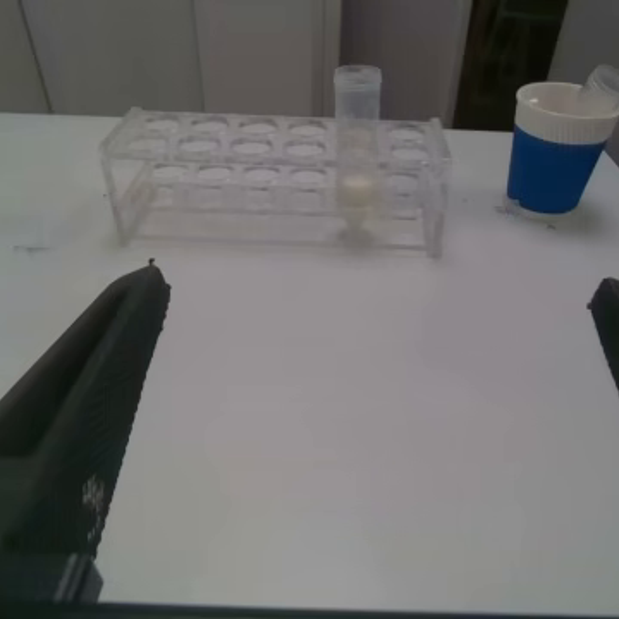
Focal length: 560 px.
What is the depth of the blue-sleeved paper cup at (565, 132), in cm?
44.5
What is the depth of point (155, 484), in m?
0.262
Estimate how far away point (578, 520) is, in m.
0.254
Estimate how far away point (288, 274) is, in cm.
38.9
